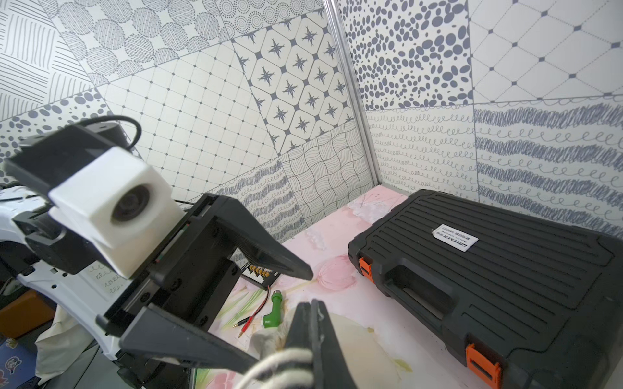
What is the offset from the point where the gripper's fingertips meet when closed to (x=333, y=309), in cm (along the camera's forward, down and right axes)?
(38.5, 19.5, 5.3)

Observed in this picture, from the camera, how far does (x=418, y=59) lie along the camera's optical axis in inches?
20.11

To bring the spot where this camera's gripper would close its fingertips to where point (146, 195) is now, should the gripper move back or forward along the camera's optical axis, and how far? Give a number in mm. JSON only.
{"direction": "forward", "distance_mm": 19}

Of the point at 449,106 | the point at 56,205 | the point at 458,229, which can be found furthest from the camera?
the point at 449,106

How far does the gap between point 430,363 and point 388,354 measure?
6.3cm

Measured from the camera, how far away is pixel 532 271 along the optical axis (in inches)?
12.59

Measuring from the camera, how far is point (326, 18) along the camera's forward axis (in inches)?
27.43

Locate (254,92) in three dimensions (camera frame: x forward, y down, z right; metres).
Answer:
(0.671, -0.280, -0.165)

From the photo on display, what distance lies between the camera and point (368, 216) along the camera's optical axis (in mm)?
716

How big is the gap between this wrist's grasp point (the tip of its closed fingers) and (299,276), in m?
0.064

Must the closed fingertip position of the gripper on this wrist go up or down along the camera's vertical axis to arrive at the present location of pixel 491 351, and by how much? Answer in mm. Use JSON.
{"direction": "down", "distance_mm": 135}

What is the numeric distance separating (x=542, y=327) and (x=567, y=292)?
2.50 inches

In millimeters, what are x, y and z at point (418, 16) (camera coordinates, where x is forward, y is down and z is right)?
(464, -345, 235)

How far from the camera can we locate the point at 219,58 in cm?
61.5

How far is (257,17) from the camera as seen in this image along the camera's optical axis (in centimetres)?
62.6

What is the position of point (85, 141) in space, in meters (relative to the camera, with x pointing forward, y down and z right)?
(0.097, -0.020, -0.100)

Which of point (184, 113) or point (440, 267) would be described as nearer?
point (440, 267)

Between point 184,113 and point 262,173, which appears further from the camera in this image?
point 262,173

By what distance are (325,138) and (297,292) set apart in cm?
49.1

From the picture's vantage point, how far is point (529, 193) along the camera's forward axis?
1.380ft

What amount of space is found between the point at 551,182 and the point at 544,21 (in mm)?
242

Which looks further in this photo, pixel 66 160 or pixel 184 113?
pixel 184 113

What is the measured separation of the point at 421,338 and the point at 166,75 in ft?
2.633

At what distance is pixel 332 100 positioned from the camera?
77.0cm

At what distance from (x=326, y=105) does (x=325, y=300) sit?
0.579 m

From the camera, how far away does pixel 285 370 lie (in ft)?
0.199

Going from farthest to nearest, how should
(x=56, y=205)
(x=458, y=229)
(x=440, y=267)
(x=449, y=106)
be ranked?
(x=449, y=106), (x=458, y=229), (x=440, y=267), (x=56, y=205)
